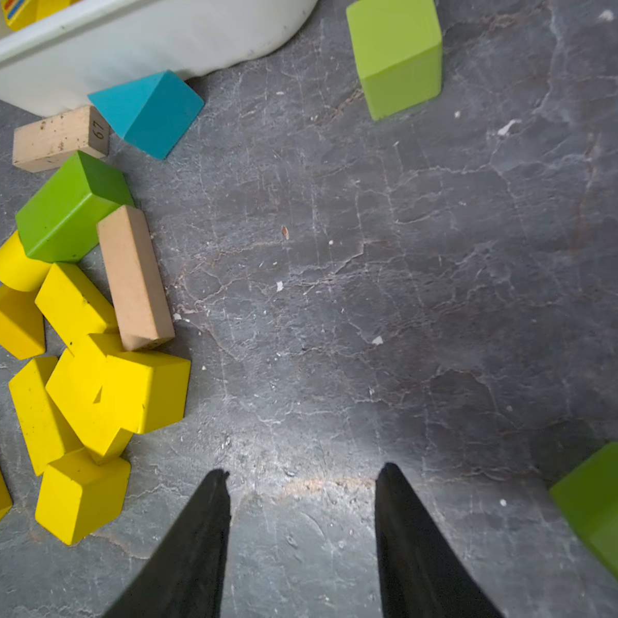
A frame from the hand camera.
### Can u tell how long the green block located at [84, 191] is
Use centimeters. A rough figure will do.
Around 7 centimeters long.

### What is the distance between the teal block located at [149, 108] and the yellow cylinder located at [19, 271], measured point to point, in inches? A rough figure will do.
approx 5 inches

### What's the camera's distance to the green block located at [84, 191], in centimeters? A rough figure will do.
Depth: 18 centimeters.

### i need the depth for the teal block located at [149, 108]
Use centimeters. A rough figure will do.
That's 18 centimeters.

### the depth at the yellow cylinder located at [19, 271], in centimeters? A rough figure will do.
The depth is 21 centimeters.

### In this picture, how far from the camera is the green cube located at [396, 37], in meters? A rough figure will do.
It's roughly 0.13 meters from the lens.

